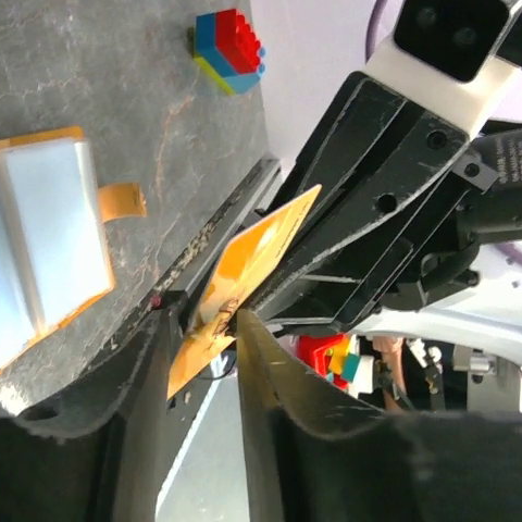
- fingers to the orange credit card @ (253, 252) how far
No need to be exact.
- 1 inch
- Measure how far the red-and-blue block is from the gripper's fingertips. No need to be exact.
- 13 inches
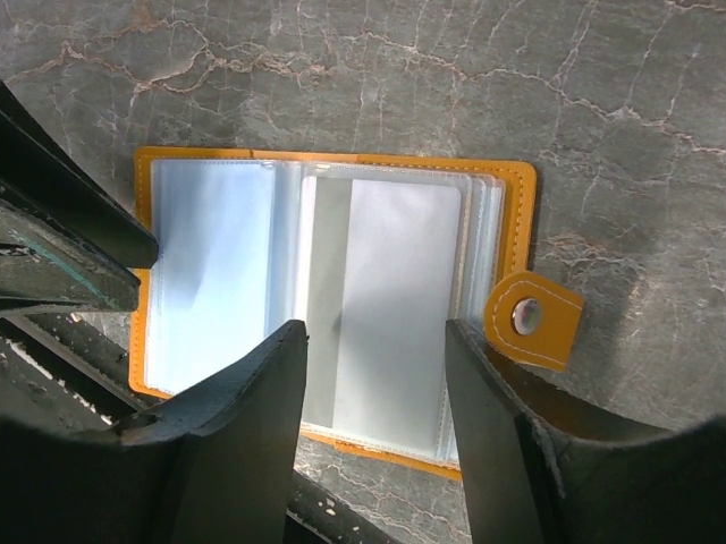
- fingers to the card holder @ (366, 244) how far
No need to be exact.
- 1 inch
